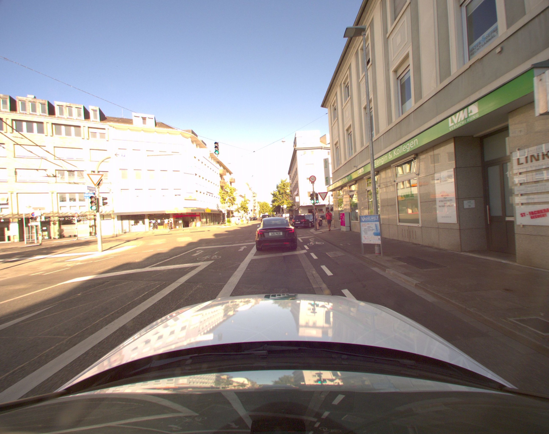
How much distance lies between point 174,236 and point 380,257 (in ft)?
61.9

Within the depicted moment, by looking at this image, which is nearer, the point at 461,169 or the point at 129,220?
the point at 461,169

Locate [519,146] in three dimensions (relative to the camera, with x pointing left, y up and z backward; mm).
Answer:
(-5025, 1415, -4278)

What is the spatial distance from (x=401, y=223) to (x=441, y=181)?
2.62 metres

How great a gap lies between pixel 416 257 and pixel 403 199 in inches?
140

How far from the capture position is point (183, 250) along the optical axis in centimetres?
1031

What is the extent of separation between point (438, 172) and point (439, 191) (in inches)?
22.3

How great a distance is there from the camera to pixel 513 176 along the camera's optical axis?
4.40 m

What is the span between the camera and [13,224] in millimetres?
26351

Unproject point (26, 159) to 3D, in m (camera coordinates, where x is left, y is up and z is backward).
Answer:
(33.11, 7.26, -27.01)

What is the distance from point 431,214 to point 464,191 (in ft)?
3.81

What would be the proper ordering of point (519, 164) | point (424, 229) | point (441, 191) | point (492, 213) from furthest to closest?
point (424, 229) > point (441, 191) > point (492, 213) > point (519, 164)

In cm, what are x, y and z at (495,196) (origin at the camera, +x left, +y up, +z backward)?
(-584, 51, -552)

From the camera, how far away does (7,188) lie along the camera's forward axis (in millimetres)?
26229

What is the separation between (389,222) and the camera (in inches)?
374

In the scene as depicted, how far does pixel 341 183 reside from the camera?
14.6 m

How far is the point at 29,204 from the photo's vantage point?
27.1m

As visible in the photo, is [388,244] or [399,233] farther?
[399,233]

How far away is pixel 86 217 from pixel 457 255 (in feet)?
131

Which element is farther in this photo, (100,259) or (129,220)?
(129,220)

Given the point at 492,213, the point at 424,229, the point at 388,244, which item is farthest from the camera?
the point at 388,244

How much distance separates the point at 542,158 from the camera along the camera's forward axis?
3.95 meters

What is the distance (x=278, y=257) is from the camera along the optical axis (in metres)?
7.44
